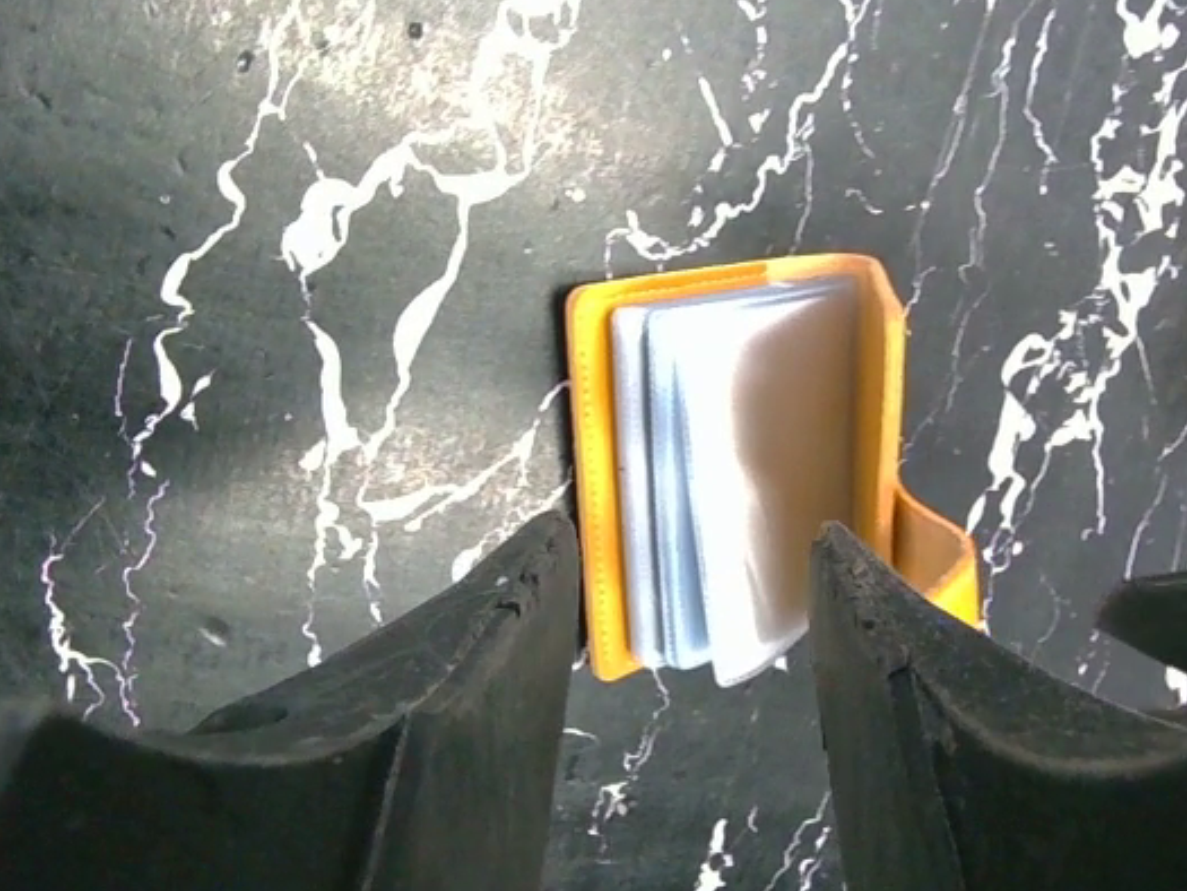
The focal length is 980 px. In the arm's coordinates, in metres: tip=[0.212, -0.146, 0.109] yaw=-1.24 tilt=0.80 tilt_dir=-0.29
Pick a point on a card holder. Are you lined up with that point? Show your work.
Card holder: pixel (645, 632)
Spot straight below the gripper: (486, 407)
Gap right in the picture ~ 0.036 m
Gap up in the picture ~ -0.063 m
Picture right, in the arm's axes = (cos(yaw), sin(yaw)) = (cos(-1.24), sin(-1.24)) = (0.325, -0.946)
Picture up, in the arm's axes = (-sin(yaw), cos(yaw)) = (0.946, 0.325)
Move = gap right * picture right + gap up * picture up = 0.036 * (0.325, -0.946) + (-0.063) * (0.946, 0.325) = (-0.048, -0.055) m
Target = tip + move = (0.212, -0.146) + (-0.048, -0.055) = (0.164, -0.201) m
Length of the move = sqrt((-0.048)**2 + (-0.055)**2) = 0.073 m
Lined up (within 0.02 m)? 0.073 >= 0.02, so no
